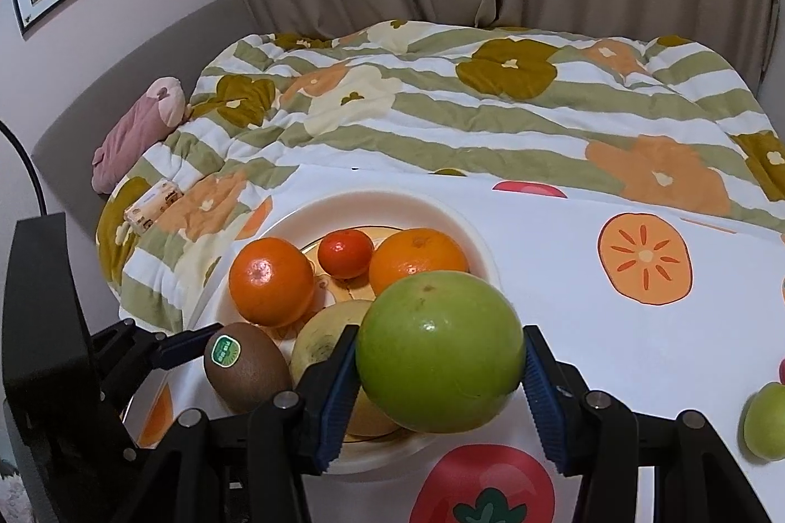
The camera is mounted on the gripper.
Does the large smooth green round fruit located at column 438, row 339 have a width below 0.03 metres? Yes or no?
no

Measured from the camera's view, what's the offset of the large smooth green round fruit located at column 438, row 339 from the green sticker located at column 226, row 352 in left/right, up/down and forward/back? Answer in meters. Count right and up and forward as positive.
[0.116, 0.034, -0.069]

